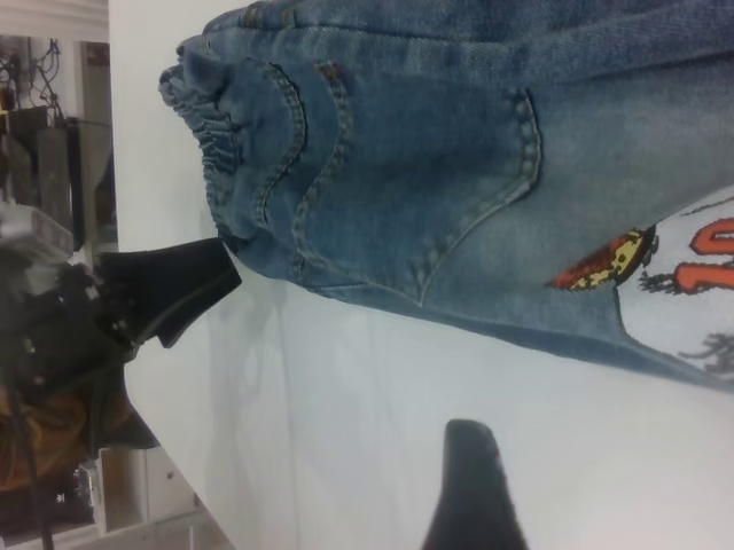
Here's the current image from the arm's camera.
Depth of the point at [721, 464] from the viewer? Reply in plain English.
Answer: It's roughly 23.2 centimetres from the lens.
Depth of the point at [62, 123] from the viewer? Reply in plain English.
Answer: It's roughly 158.5 centimetres from the lens.
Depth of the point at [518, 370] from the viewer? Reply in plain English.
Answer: It's roughly 30.5 centimetres from the lens.
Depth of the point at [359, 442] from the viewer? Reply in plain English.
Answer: It's roughly 42.5 centimetres from the lens.
